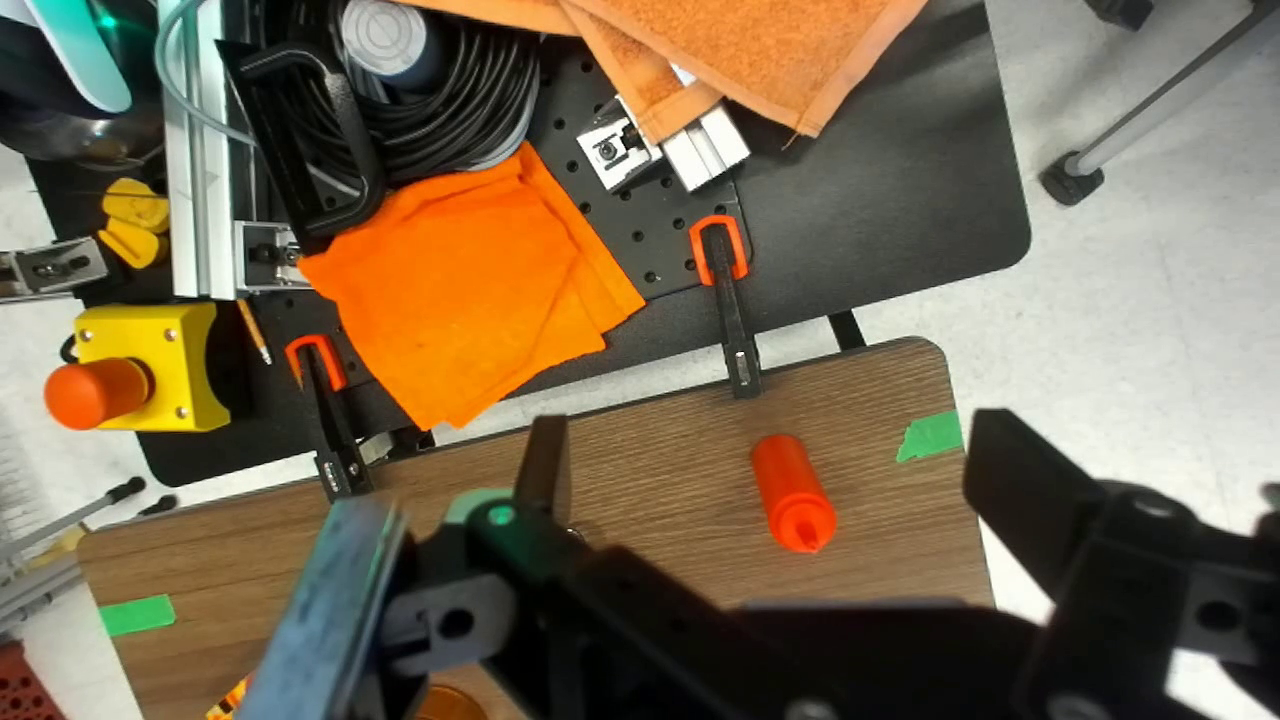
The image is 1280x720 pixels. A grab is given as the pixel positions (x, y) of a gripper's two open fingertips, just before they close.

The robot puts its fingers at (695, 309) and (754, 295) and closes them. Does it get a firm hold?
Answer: Yes

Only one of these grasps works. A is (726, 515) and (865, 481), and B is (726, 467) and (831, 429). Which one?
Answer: A

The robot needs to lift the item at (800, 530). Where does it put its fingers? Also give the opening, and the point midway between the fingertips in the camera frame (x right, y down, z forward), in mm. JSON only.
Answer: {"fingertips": [[746, 509], [844, 487]], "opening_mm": 55, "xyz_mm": [88, 78, 411]}

